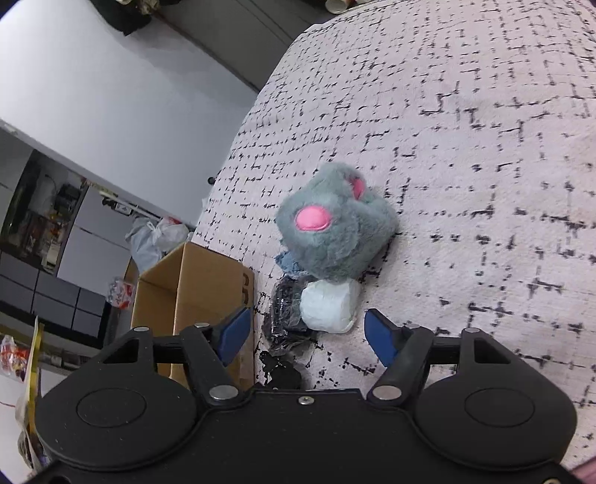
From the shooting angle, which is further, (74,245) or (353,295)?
(74,245)

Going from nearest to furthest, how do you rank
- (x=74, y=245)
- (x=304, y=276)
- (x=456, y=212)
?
(x=456, y=212)
(x=304, y=276)
(x=74, y=245)

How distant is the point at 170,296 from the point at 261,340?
17.9 cm

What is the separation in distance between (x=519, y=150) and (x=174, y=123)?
1.476 m

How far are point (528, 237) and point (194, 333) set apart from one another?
0.189 m

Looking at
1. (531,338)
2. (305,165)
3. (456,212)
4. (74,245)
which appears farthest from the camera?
(74,245)

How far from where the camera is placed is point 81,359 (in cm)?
205.7

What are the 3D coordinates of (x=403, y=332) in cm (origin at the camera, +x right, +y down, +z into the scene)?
(3.5, 3.1, 9.2)

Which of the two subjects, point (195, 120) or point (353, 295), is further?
point (195, 120)

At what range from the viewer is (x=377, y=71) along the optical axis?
12.08 inches

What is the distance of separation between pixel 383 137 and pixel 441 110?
0.068 m

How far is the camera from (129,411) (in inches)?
1.66

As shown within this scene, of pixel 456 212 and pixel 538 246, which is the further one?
pixel 456 212

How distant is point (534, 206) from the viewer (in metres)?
0.136

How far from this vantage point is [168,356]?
0.264 feet

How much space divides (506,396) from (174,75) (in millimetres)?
1643

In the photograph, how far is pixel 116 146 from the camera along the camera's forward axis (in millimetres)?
1034

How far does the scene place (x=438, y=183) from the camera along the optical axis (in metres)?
0.201

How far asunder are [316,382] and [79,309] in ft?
10.308

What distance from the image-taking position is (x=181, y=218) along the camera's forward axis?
1.344 metres

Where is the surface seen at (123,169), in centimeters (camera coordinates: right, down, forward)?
(-87.2, -36.5, 108.2)

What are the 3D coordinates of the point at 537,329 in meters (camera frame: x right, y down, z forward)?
(0.135, 0.049, 0.115)

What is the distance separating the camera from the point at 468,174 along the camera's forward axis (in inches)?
7.18
